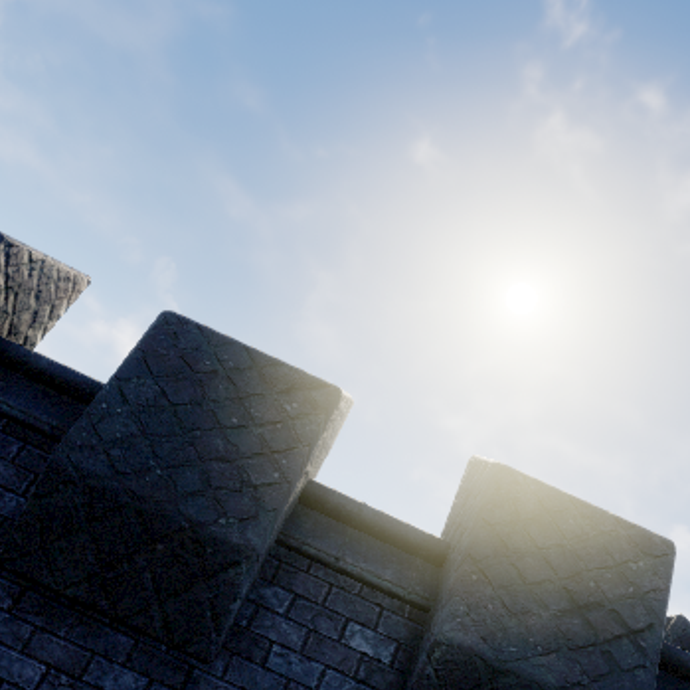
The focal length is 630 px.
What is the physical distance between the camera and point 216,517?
3.84 m

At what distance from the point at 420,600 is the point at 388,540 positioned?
1.56 feet

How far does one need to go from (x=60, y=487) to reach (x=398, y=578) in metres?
2.15

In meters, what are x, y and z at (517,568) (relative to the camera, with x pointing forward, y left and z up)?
(3.86, -1.10, -1.42)

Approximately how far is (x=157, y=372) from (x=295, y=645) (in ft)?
6.37

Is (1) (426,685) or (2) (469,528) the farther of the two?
(2) (469,528)

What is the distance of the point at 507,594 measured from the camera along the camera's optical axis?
3783 mm

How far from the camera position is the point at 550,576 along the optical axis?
386 cm

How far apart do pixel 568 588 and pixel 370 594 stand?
129cm

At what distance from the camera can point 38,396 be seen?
467 cm

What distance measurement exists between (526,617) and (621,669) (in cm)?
64

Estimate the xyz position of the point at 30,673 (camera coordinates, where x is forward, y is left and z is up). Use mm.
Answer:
(3855, 1775, -1897)

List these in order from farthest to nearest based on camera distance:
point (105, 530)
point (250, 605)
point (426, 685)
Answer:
point (250, 605) → point (105, 530) → point (426, 685)

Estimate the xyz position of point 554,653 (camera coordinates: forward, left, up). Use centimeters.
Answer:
(364, -126, -185)

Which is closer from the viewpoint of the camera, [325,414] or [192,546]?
[192,546]

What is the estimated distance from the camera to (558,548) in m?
3.94

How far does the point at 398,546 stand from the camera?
4427 millimetres

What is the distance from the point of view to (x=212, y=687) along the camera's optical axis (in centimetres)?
388

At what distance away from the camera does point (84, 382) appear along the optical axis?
15.6 feet

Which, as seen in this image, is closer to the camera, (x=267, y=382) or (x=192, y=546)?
(x=192, y=546)

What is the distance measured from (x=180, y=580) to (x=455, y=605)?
162cm

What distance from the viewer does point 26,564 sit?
3.85m

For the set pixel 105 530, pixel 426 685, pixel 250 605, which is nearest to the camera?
pixel 426 685
